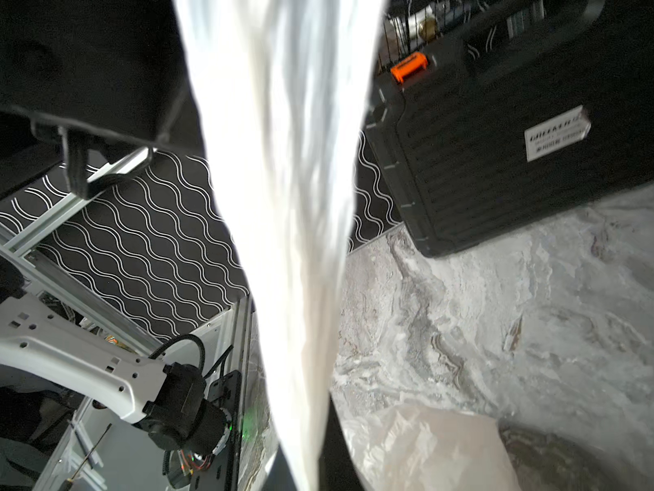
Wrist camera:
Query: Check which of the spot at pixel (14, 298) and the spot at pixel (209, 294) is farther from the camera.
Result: Ranking the spot at pixel (14, 298) and the spot at pixel (209, 294) by depth, the farther comes out as the spot at pixel (209, 294).
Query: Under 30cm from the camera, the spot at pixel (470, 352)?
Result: no
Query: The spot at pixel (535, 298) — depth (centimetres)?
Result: In this image, the depth of the spot at pixel (535, 298) is roughly 36.2cm.
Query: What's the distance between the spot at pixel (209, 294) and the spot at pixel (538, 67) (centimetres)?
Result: Going straight from the spot at pixel (209, 294) to the spot at pixel (538, 67) covers 70.6cm.
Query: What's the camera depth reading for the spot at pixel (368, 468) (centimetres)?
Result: The depth at the spot at pixel (368, 468) is 31.4cm.
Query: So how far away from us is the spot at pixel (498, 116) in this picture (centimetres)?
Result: The depth of the spot at pixel (498, 116) is 33.6cm.
